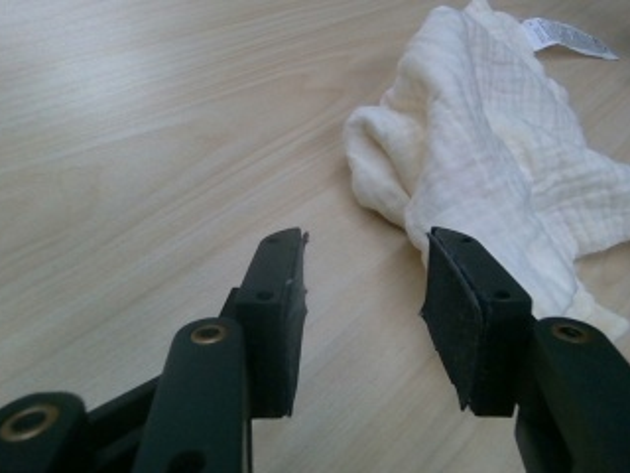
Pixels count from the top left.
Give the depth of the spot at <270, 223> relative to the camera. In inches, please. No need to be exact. 7
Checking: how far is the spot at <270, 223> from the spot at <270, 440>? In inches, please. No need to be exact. 3
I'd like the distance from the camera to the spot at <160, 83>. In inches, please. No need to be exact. 9
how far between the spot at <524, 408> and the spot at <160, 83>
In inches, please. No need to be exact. 8
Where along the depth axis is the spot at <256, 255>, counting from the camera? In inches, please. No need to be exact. 4
